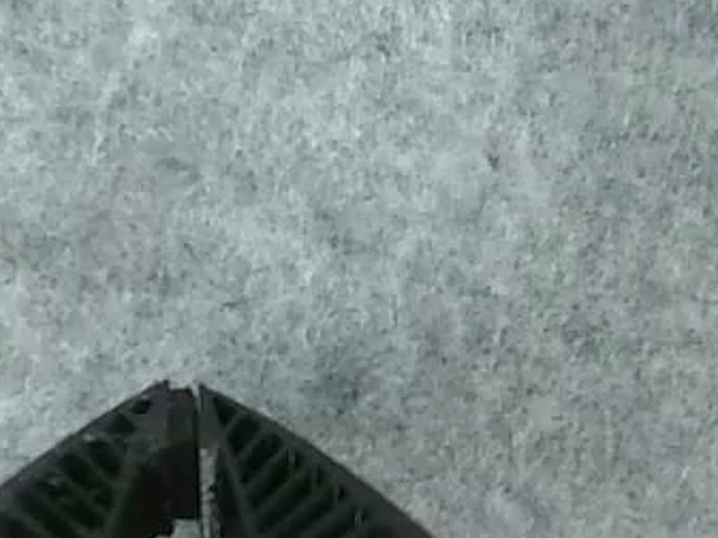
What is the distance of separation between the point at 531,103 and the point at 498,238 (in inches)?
0.83

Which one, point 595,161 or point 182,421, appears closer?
point 182,421

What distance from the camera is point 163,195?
13.6cm

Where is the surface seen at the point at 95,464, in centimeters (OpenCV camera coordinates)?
(-3.0, 2.3, 11.0)

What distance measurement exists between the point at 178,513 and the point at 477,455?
0.159 ft

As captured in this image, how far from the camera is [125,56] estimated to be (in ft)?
0.443

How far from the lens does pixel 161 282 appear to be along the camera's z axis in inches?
5.32

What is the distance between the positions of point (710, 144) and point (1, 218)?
108 mm

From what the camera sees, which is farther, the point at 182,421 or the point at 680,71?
the point at 680,71

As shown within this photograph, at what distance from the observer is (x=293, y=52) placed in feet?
0.465

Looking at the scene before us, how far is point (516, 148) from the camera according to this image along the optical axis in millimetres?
150

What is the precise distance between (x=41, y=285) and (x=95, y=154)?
0.065ft

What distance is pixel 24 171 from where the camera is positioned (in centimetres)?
13.1

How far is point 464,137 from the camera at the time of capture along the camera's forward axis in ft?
0.486

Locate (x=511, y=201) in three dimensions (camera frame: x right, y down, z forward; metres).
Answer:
(0.023, -0.010, 0.150)

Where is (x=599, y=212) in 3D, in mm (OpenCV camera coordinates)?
(37, -9, 153)

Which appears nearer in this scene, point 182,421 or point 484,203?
point 182,421

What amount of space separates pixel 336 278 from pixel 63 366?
4.1 centimetres

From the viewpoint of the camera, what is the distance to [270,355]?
0.139 m

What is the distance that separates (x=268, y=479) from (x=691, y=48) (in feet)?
0.320

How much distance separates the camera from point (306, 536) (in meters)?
0.102
